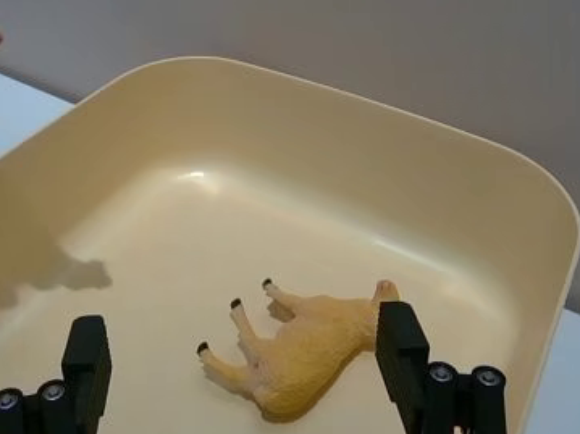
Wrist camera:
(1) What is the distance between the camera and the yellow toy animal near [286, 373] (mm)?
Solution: 281 millimetres.
